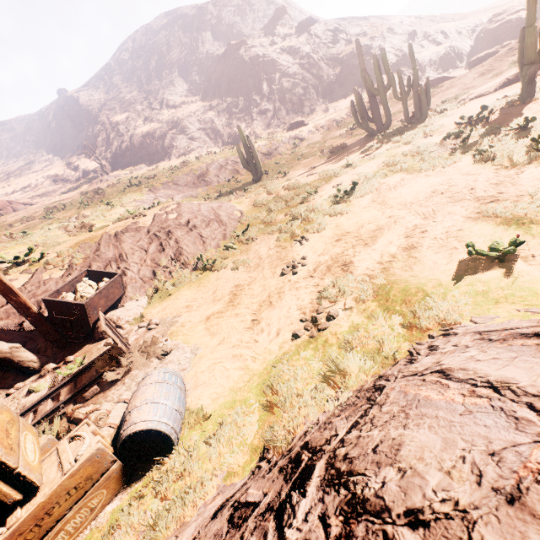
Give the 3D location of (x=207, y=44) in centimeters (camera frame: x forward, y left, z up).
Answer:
(6600, 1537, 5517)

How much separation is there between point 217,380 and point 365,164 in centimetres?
1131

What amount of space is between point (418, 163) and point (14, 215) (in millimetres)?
48107

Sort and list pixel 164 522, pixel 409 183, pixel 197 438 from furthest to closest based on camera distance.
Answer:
1. pixel 409 183
2. pixel 197 438
3. pixel 164 522

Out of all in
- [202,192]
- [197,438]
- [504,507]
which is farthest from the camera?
[202,192]

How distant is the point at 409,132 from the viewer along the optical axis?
1331 cm

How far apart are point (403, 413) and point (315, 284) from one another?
4140mm

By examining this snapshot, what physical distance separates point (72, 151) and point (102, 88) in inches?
828

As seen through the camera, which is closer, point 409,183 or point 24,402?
point 24,402

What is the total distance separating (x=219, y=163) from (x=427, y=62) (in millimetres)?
34209

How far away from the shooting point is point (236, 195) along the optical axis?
53.9 ft

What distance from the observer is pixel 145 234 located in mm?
9617

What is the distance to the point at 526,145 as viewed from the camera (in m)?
6.86

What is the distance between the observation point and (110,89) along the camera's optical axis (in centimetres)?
7156

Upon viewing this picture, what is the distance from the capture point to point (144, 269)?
870 cm

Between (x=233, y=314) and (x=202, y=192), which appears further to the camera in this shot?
(x=202, y=192)

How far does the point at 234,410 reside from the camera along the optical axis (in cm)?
337

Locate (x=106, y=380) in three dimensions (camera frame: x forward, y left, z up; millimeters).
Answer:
(4914, 2971, -2004)

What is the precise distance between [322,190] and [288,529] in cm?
1198

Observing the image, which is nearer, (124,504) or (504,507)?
(504,507)

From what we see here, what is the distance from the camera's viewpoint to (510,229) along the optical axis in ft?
14.5

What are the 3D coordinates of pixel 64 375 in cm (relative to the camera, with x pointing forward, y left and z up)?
(530, 403, -206)

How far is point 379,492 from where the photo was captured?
0.89 m
